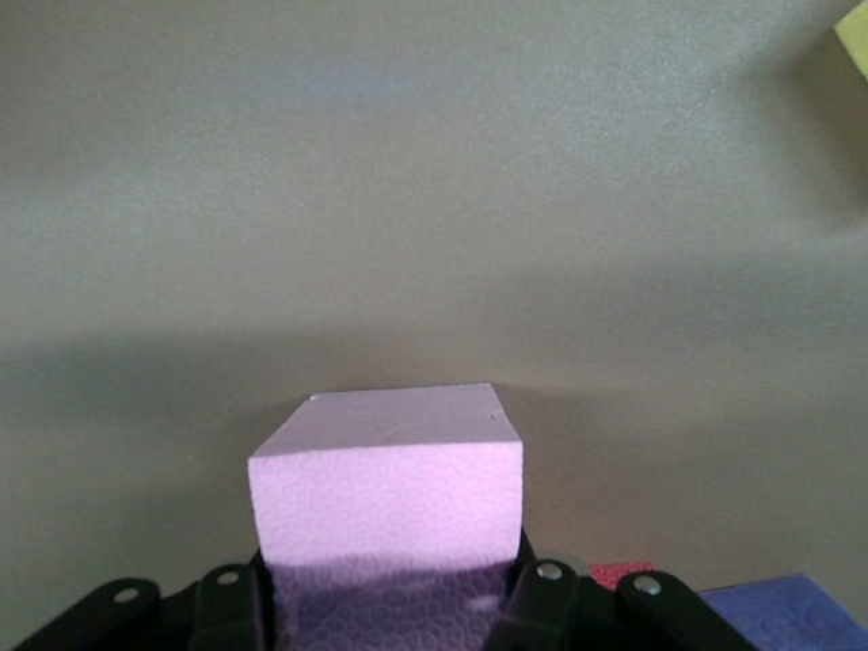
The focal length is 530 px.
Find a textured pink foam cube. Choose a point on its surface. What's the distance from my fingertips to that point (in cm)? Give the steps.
Where the fingertips would meet: at (402, 518), depth ≈ 16.4 cm
Textured pink foam cube: at (375, 482), depth ≈ 11.3 cm
Forward = object depth − fingertip depth = 11.3 − 16.4 = -5.1 cm
Right of the fingertips ≈ -0.3 cm
Down from the fingertips ≈ -2.7 cm
Straight-line distance = √(forward² + right² + down²) = √((-5.1)² + (-0.3)² + (-2.7)²) = 5.8 cm
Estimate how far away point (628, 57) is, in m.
0.161
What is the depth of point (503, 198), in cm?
16.9
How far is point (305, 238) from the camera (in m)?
0.172
